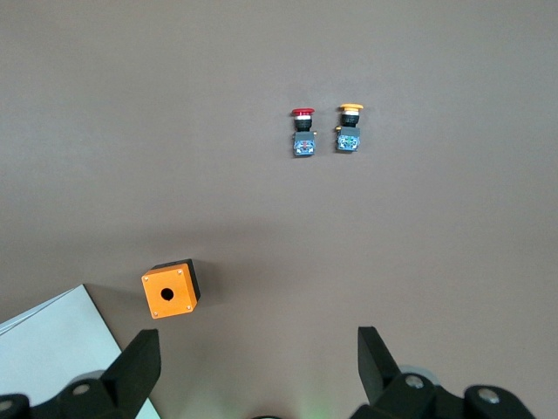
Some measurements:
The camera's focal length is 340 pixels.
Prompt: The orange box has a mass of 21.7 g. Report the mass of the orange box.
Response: 21.7 g

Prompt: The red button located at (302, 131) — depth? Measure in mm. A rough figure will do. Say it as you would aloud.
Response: Five hundred seventy-three millimetres.

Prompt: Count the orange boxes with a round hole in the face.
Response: One

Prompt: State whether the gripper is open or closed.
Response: The gripper is open.

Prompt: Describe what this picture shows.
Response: A plain grey surface holds two small push-button-like parts, an orange cube-shaped box with a dark round hole, and a pale sheet-like object at the edge, with dark gripper fingers in the foreground.

